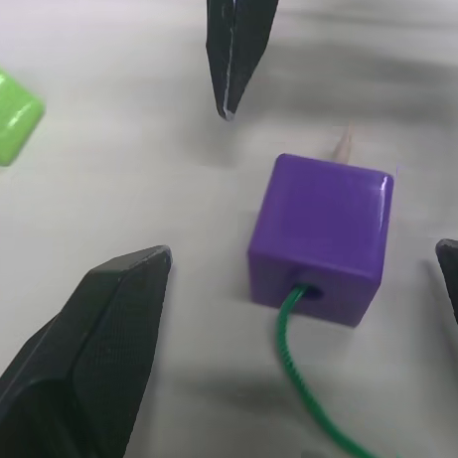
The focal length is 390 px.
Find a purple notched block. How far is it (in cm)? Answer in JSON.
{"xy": [321, 230], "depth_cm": 8.1}
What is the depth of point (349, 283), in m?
0.08
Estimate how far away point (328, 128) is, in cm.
13.5
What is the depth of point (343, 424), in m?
0.08
